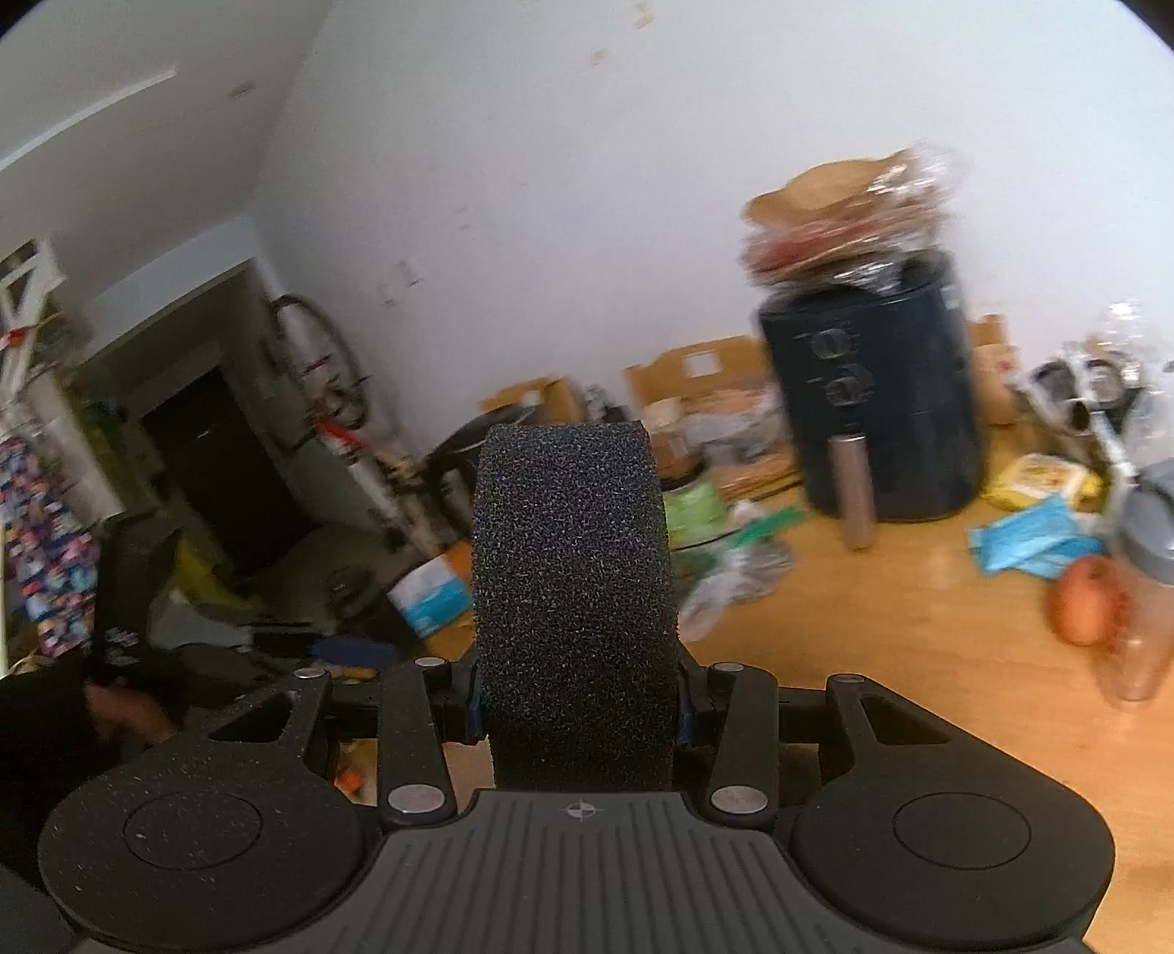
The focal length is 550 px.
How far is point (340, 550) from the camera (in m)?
3.55
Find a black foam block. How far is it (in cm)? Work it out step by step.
Pixel: (577, 588)
Endpoints: (476, 612), (674, 604)
Apparent span = sqrt((674 - 476)**2 + (612 - 604)**2) = 198 px
True span ~ 3.9 cm
Depth = focal length * true span / apparent span = 550 * 3.9 / 198 = 10.8 cm
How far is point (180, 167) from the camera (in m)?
1.42
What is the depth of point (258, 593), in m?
3.59
